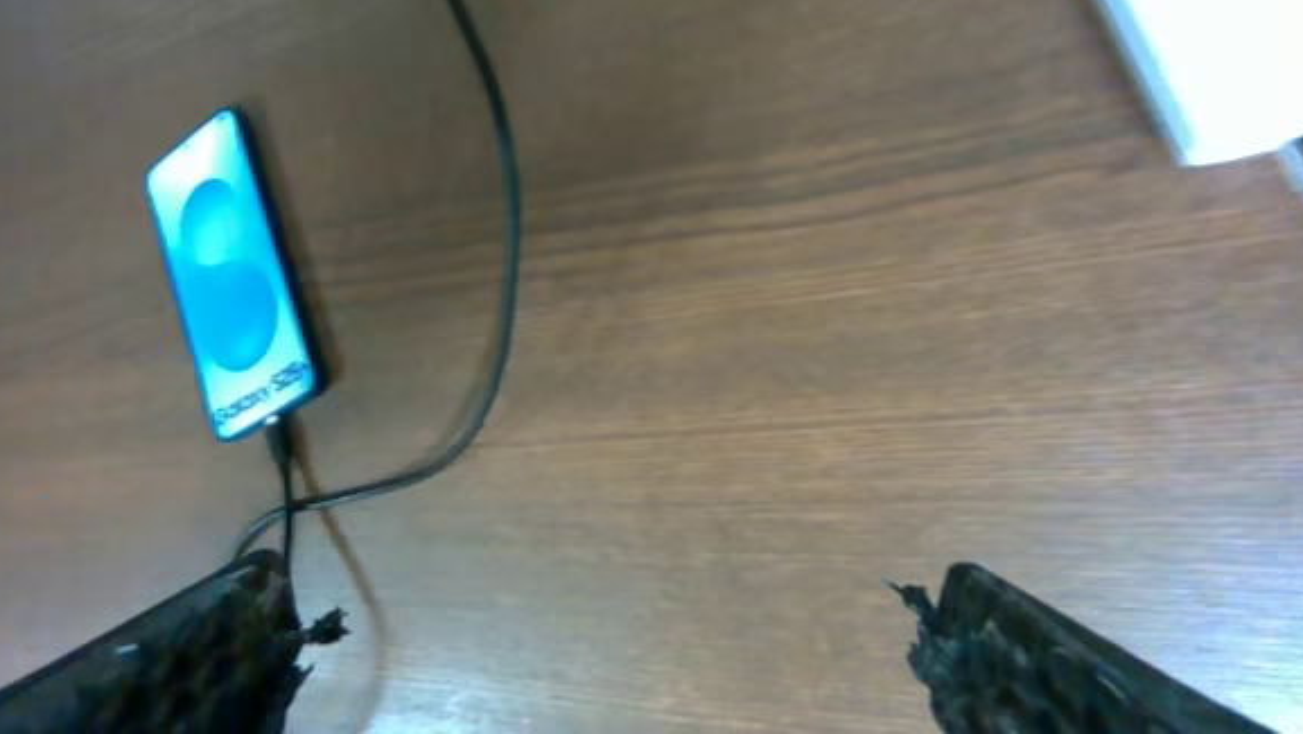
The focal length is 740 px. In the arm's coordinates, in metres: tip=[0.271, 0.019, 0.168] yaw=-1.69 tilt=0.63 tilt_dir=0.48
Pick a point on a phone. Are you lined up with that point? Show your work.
Phone: at (258, 371)
Where the gripper would land, going straight down: (815, 465)
Offset right in the picture ≈ -0.263 m
Offset up in the picture ≈ 0.032 m
Picture right, in the arm's axes = (cos(yaw), sin(yaw)) = (cos(-1.69), sin(-1.69)) = (-0.119, -0.993)
Picture up, in the arm's axes = (-sin(yaw), cos(yaw)) = (0.993, -0.119)
Move = offset right × picture right + offset up × picture up = -0.263 × (-0.119, -0.993) + 0.032 × (0.993, -0.119) = (0.063, 0.257) m
Goal = tip + move = (0.271, 0.019) + (0.063, 0.257) = (0.334, 0.276) m
Length of the move = √(0.063² + 0.257²) = 0.265 m
Lined up (within 0.02 m)? 0.265 ≥ 0.02, so no
